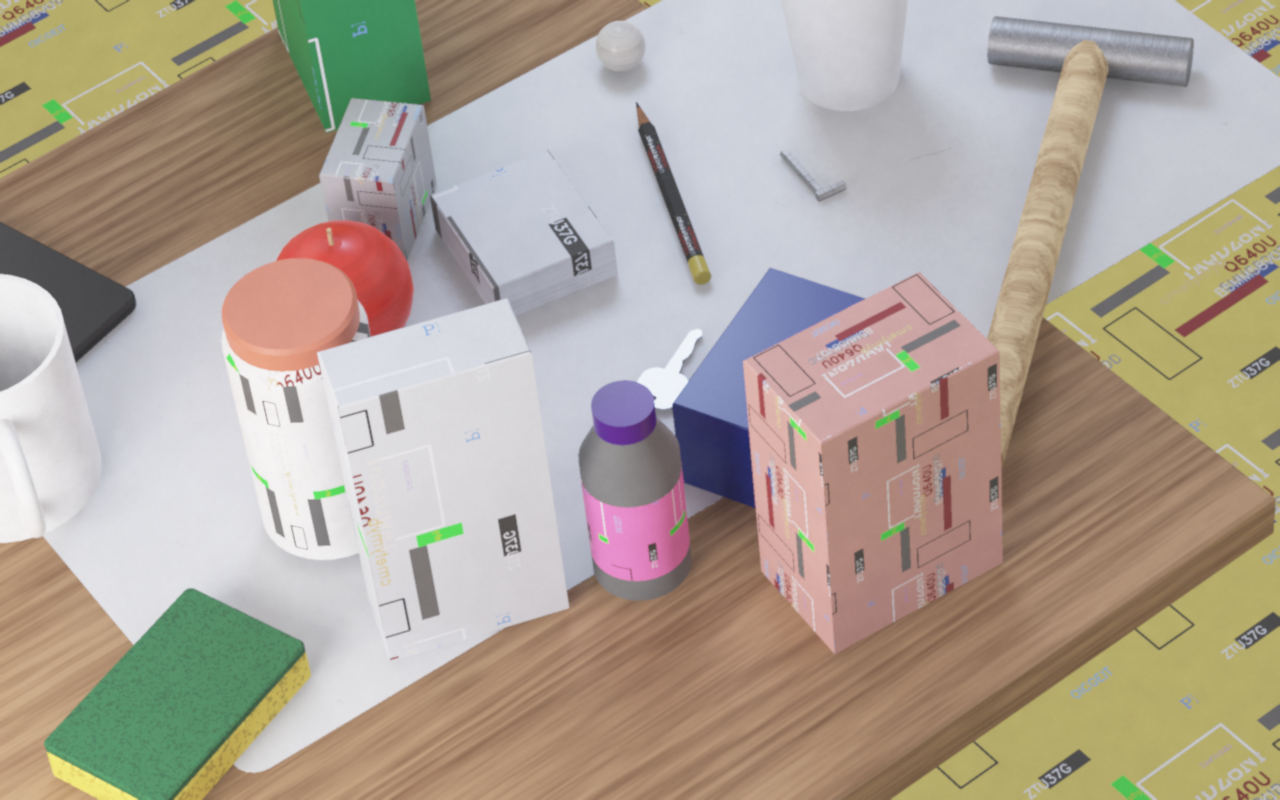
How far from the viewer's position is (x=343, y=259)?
186.2cm

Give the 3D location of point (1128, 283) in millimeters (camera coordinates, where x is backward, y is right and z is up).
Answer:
(-3188, 428, 102)

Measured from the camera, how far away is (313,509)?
5.833 ft

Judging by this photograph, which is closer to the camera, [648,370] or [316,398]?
[316,398]

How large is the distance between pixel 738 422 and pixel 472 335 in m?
0.17

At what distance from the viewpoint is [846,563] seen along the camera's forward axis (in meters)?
1.70

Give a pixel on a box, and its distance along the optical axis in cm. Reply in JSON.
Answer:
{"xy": [447, 477], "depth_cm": 168.6}

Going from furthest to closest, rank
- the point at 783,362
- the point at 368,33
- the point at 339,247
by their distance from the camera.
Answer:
the point at 368,33
the point at 339,247
the point at 783,362

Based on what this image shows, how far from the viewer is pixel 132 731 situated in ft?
5.63

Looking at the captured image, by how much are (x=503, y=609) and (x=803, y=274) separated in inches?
10.94

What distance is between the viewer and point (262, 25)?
11.557 ft

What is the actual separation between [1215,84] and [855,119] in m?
0.20

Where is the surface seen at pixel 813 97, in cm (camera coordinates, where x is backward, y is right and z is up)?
(-201.1, 9.6, 16.7)

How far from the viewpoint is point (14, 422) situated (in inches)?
70.16

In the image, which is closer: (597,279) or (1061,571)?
(1061,571)

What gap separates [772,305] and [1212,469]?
0.766 feet

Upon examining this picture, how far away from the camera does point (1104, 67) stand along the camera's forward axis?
6.521 feet

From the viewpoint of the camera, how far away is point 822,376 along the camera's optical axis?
1.67 meters
